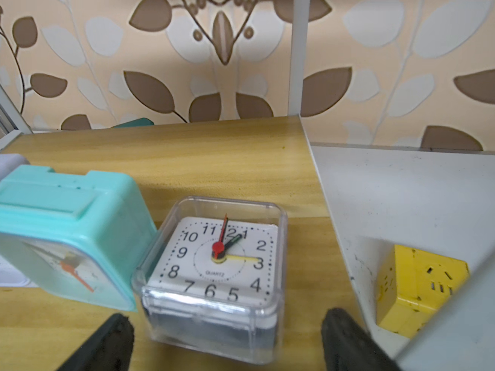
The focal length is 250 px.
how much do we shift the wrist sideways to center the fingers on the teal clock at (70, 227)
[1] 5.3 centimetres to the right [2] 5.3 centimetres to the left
2
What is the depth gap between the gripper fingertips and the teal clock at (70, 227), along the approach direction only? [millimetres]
8 millimetres.
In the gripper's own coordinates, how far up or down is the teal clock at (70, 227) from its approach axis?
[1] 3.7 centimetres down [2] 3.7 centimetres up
2
